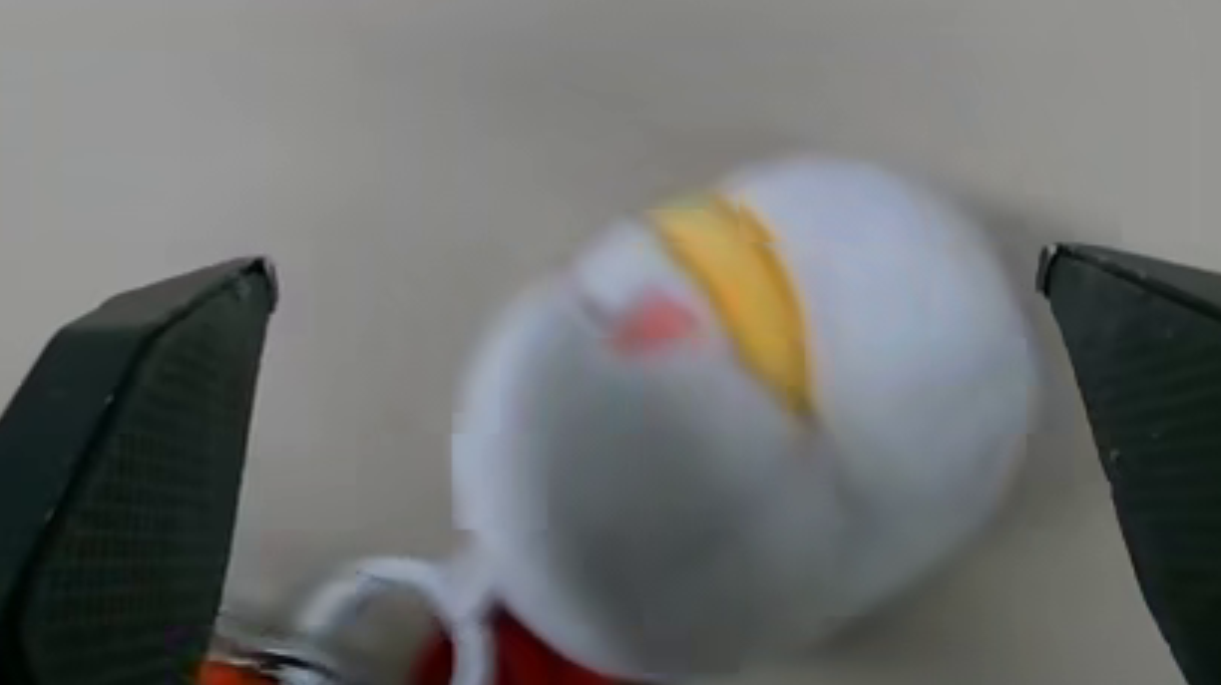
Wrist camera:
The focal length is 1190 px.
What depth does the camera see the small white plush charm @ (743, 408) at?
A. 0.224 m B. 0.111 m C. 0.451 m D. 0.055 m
B.
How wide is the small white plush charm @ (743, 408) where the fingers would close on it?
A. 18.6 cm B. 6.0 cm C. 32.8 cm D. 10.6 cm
B.
